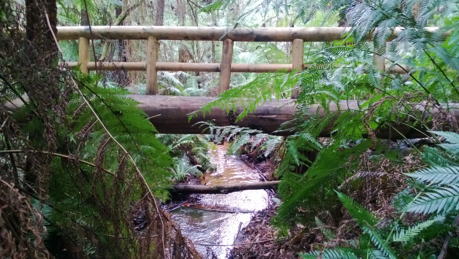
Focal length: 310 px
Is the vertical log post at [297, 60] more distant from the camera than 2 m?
Yes
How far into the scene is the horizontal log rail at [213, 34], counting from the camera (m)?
4.77 m
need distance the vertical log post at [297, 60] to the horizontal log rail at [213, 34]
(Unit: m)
1.34 m
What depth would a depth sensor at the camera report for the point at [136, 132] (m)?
2.61 m
